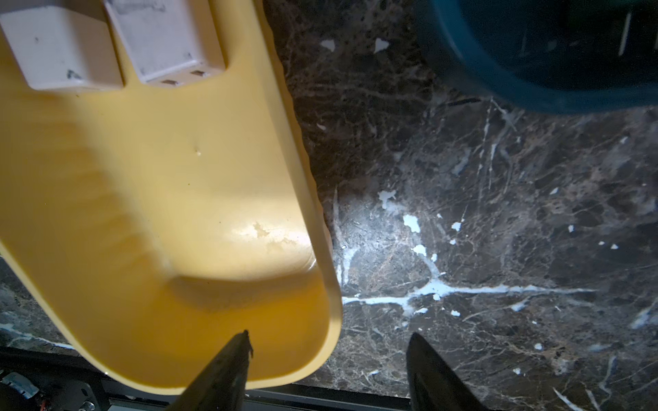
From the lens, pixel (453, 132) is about 134mm away.
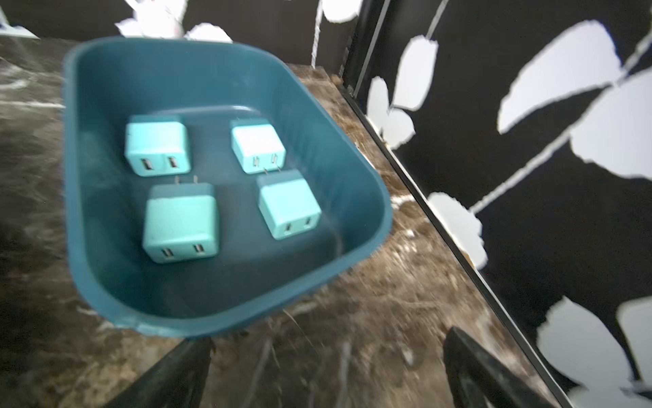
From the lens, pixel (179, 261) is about 157mm away.
